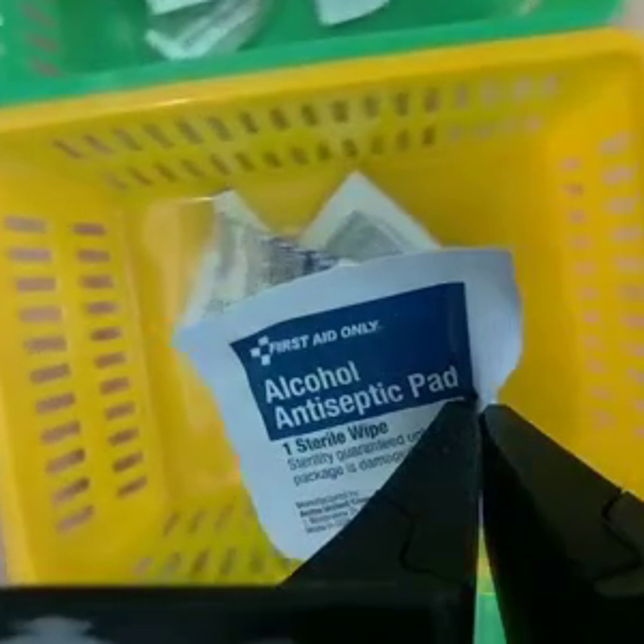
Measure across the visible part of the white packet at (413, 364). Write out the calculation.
Physical span: about 5.5 cm
Edges: (235, 448), (521, 314)
Apparent span = sqrt((521 - 235)^2 + (448 - 314)^2) = 316 px
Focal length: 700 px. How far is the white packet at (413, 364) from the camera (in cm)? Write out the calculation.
Distance = focal length * physical span / apparent span = 700 * 5.5 / 316 = 12.2 cm
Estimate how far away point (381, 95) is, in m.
0.154
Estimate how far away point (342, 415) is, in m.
0.119
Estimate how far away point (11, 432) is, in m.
0.148
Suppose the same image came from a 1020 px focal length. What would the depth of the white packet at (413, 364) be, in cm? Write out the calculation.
Distance = focal length * physical span / apparent span = 1020 * 5.5 / 316 = 17.8 cm
